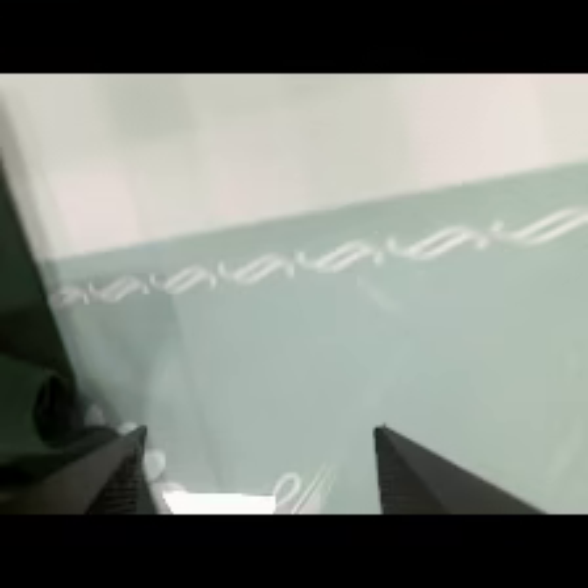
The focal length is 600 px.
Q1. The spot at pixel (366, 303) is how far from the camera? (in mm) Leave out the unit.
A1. 239

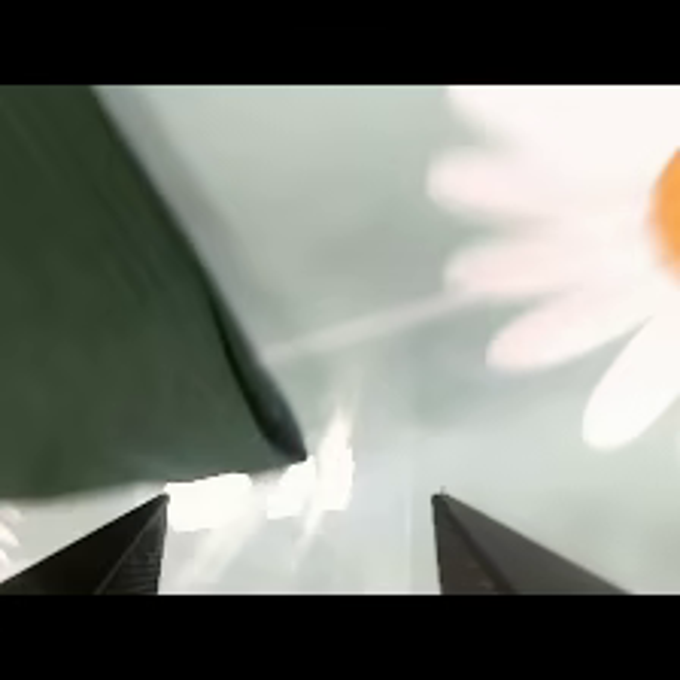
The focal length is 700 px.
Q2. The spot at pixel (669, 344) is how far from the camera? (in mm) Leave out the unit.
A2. 156

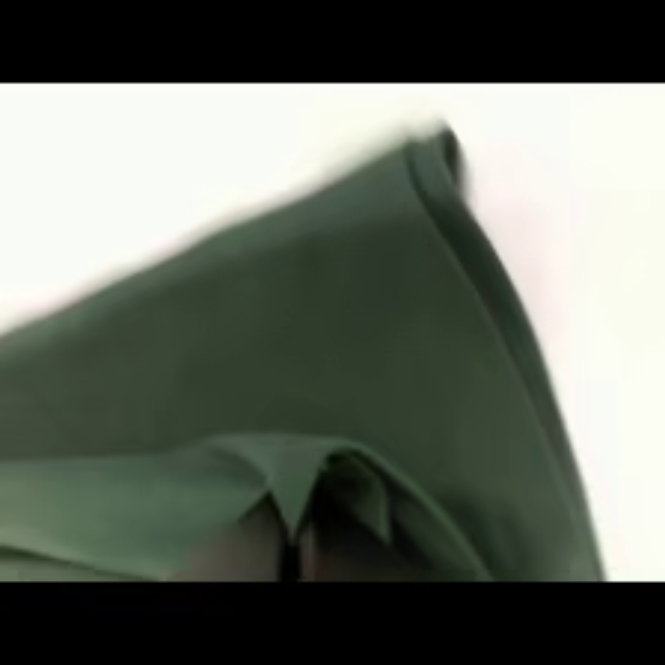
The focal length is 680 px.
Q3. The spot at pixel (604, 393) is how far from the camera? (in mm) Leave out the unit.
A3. 187

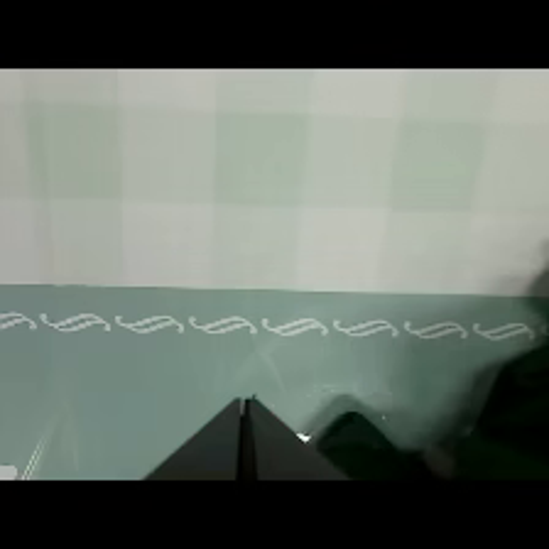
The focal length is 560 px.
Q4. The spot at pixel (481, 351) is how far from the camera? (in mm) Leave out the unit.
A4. 311

